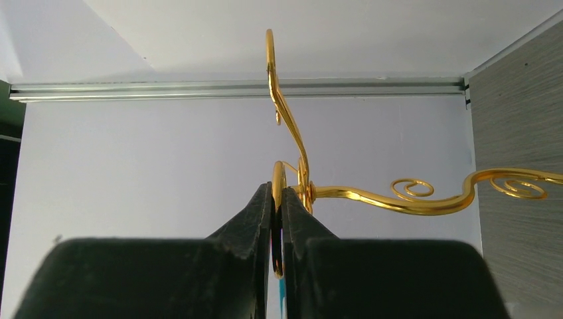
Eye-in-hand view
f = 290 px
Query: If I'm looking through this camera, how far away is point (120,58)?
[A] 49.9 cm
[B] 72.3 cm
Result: A
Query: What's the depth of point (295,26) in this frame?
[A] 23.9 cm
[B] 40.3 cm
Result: B
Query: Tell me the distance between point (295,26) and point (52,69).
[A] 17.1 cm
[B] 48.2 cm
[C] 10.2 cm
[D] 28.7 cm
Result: B
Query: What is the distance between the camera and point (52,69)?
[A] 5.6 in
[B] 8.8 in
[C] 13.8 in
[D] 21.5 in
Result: D
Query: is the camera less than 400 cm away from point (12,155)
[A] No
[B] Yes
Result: B
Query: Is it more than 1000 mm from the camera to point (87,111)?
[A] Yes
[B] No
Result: B
